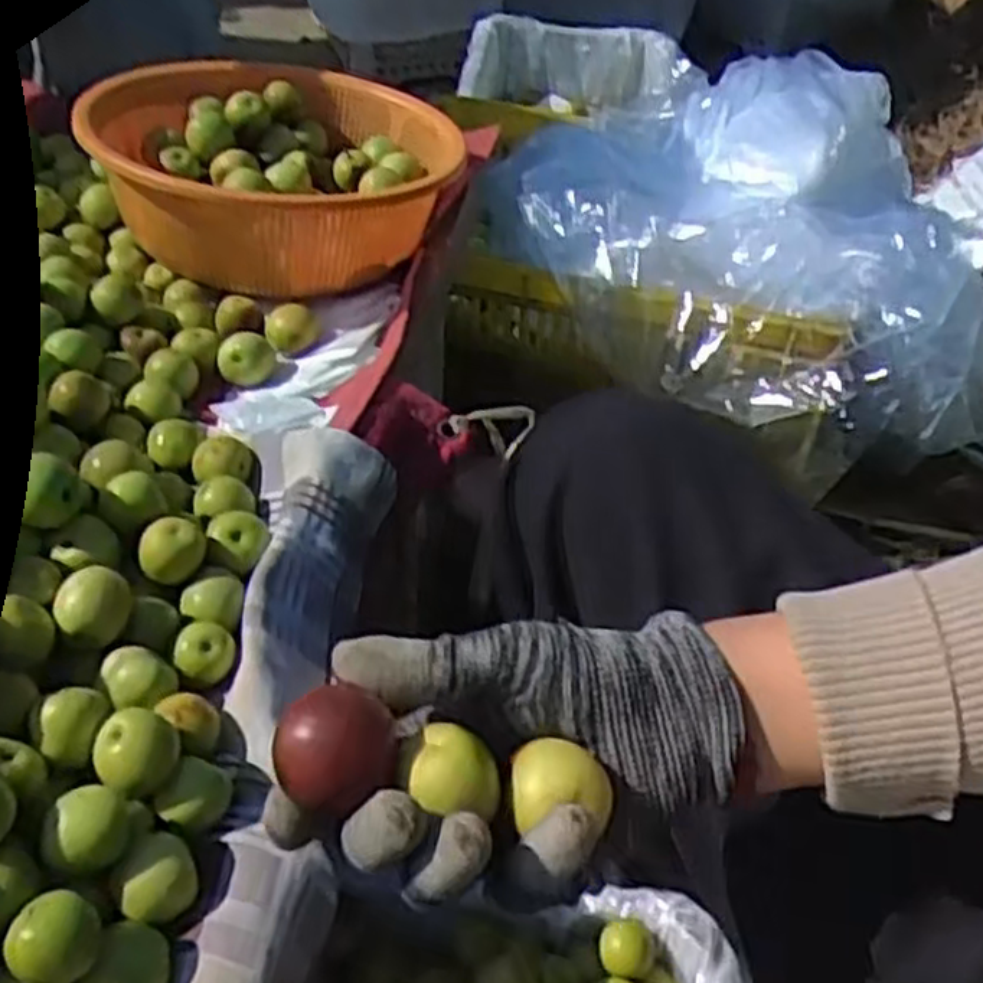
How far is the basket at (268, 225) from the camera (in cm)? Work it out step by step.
Edges: (71, 122), (467, 163)
True size ≈ 30.6 cm
Apparent size = √((467 − 71)² + (163 − 122)²) = 398 px
Focal length ≈ 1040 px
Distance = focal length × true size / apparent size = 1040 × 30.6 / 398 = 80.0 cm
